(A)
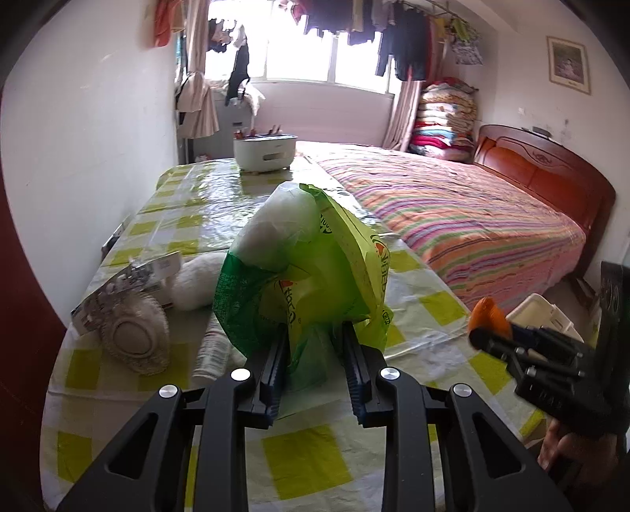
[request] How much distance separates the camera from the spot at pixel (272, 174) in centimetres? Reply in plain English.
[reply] Close to 72.8 cm.
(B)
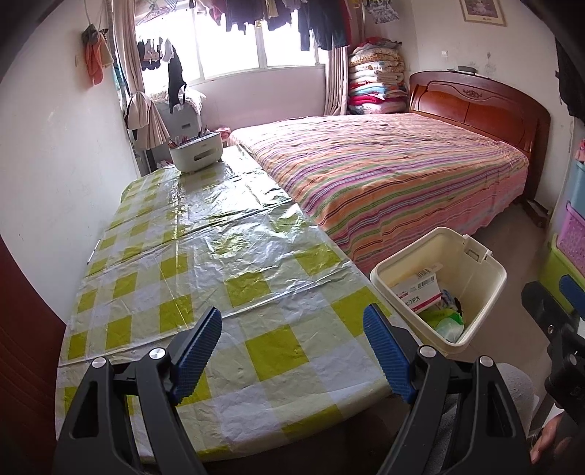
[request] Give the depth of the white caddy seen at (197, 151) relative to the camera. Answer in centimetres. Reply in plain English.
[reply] It's 72.3 cm away.
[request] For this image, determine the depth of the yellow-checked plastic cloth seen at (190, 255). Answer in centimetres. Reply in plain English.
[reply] 37.4 cm from the camera.
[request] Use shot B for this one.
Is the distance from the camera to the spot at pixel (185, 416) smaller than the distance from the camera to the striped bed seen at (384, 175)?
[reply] yes
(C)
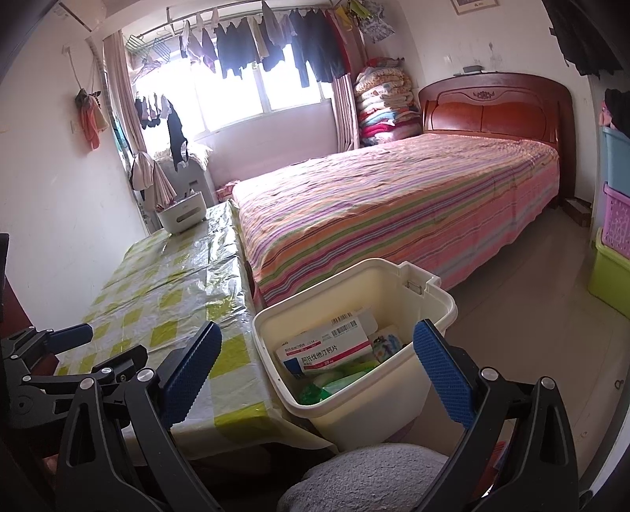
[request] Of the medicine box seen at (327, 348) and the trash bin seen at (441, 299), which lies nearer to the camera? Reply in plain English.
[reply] The nearer one is the trash bin.
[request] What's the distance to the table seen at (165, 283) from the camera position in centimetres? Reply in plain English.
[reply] It's 50.2 cm away.
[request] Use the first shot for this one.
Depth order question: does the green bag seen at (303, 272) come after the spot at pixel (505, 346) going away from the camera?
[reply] no
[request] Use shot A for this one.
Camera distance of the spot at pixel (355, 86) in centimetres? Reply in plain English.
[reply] About 230.4 cm from the camera.
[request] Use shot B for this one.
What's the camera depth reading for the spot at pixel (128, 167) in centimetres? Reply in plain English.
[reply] The depth is 117.9 cm.
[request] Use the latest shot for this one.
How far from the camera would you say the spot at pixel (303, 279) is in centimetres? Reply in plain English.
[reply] Depth: 51.6 cm.
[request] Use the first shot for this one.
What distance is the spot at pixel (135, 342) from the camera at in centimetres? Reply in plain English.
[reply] 17.2 cm or so.
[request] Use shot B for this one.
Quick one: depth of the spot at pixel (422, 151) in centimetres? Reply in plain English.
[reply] It's about 73.6 cm away.
